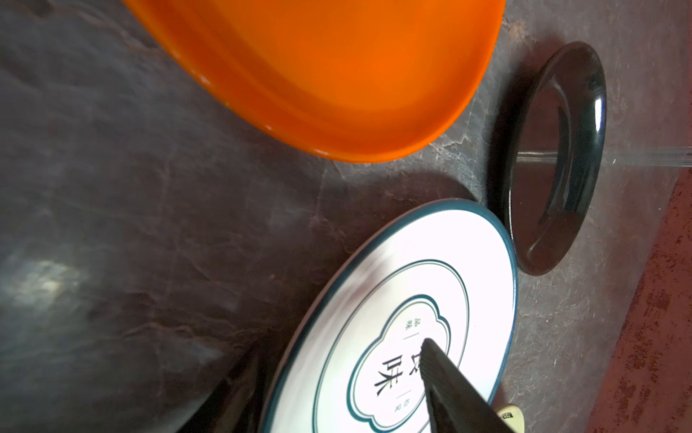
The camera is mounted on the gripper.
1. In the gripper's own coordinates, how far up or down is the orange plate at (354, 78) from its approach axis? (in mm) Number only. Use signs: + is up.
89
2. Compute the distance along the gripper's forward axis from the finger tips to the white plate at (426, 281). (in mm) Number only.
38
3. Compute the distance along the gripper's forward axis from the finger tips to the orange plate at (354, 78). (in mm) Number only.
39
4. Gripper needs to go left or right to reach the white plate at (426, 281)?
right
